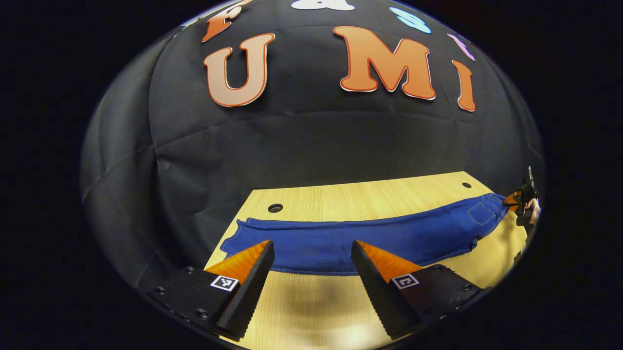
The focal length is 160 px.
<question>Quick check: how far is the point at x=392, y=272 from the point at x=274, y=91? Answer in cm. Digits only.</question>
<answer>55.0</answer>
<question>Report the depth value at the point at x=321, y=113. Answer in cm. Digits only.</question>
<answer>46.1</answer>
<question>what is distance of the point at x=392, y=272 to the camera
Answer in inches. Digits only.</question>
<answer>3.1</answer>
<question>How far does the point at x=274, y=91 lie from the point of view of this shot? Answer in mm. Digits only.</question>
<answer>421</answer>
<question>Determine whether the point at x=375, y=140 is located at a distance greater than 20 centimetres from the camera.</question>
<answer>yes</answer>
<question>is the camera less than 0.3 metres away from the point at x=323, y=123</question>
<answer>no</answer>
